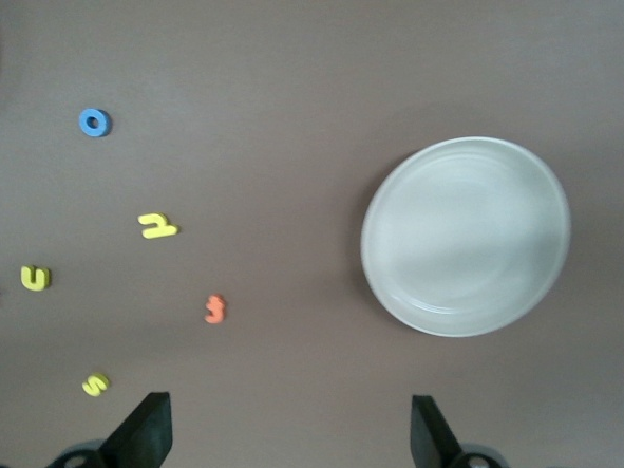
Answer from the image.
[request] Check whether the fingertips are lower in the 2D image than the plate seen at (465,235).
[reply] Yes
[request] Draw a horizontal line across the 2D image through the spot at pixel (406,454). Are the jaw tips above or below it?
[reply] Above
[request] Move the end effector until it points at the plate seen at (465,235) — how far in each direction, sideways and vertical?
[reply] Right 15.7 cm, then up 5.1 cm
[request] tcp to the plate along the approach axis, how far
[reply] Around 25.1 cm
